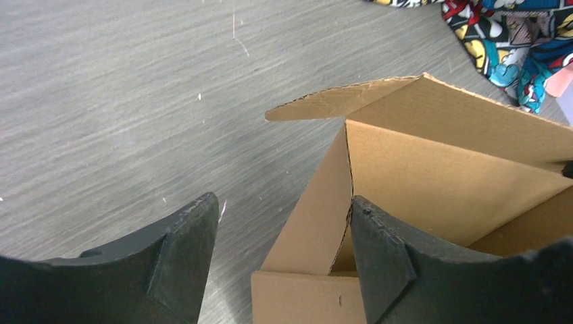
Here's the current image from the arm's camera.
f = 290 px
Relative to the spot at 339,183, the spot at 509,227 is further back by 0.11 m.
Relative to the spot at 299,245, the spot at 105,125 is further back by 0.07 m.
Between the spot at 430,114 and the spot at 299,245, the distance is 0.11 m.
